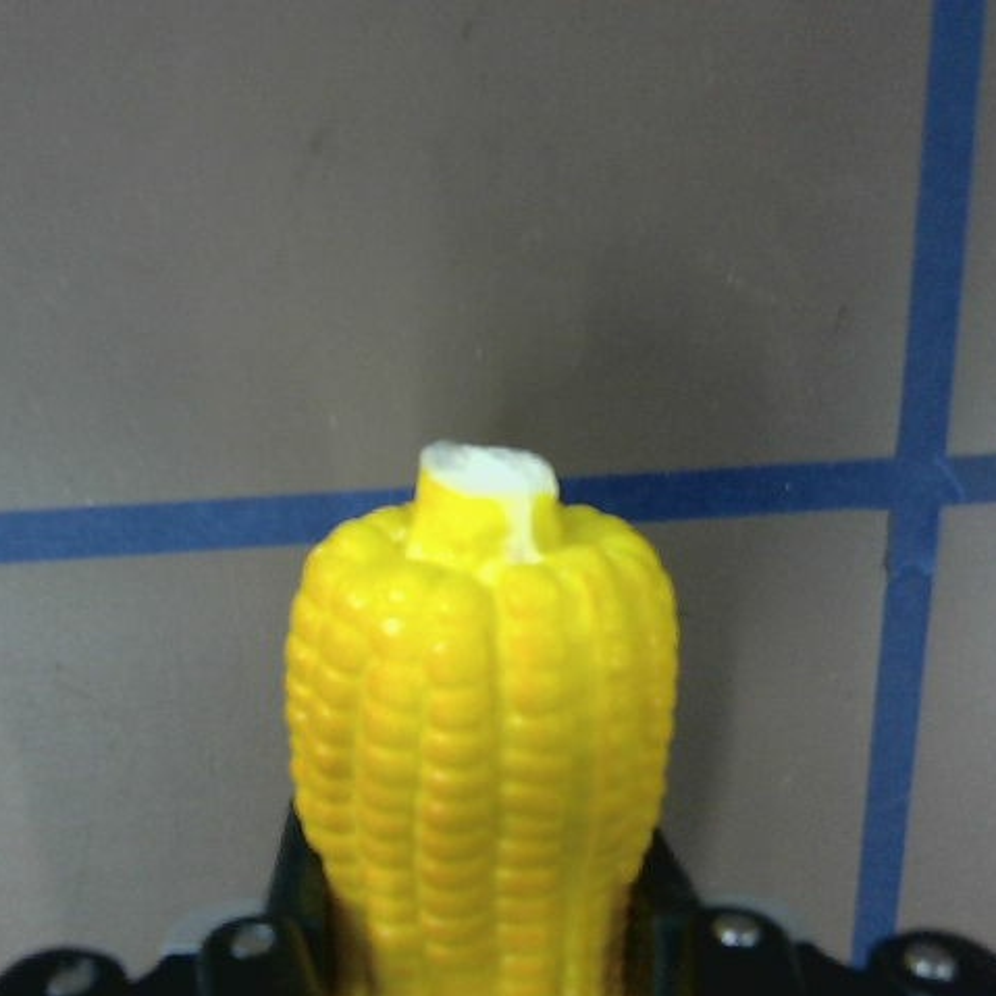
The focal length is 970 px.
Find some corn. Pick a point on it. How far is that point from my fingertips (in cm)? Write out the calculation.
Where the fingertips would meet: at (464, 847), depth ≈ 16.0 cm
Corn: at (483, 635), depth ≈ 11.1 cm
Forward = object depth - fingertip depth = 11.1 - 16.0 = -4.9 cm
Right of the fingertips ≈ -0.1 cm
Down from the fingertips ≈ -4.2 cm
Straight-line distance = sqrt(forward^2 + right^2 + down^2) = sqrt((-4.9)^2 + (-0.1)^2 + (-4.2)^2) = 6.5 cm
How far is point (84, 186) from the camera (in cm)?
16.7
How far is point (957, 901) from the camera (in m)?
0.21
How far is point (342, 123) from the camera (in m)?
0.17
